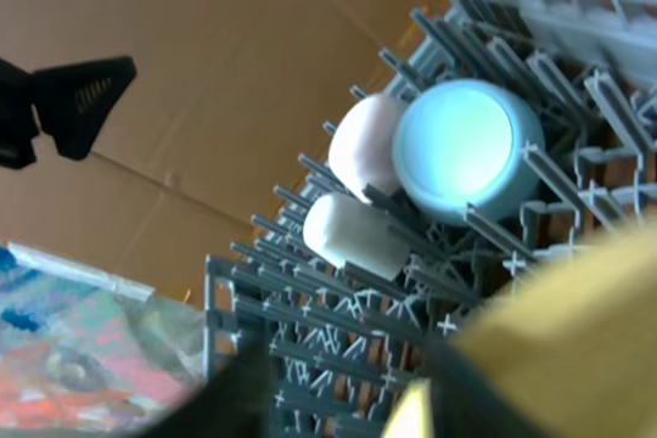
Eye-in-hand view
> Fingertips to the dish rack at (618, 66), what's the distance?
319 mm
> What is the distance between the camera and the light blue bowl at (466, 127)?
285 mm
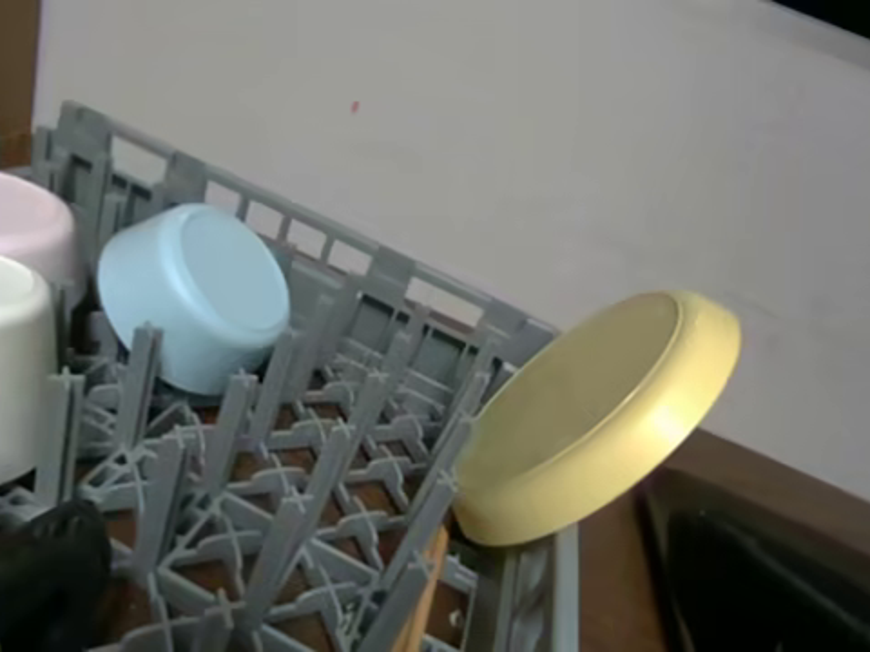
> Fingertips to the dish rack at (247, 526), what's the distance?
236 mm
> What is the distance between the camera and the light blue bowl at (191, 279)?
317 mm
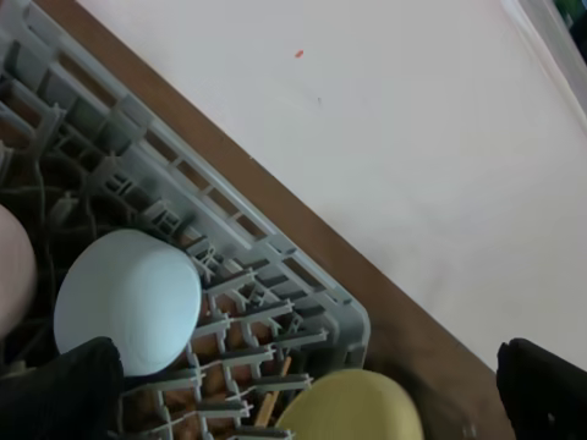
> Fingertips to the yellow plate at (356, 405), what's the distance?
323 mm
> What is the distance between the camera and the dish rack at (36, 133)?
351 mm
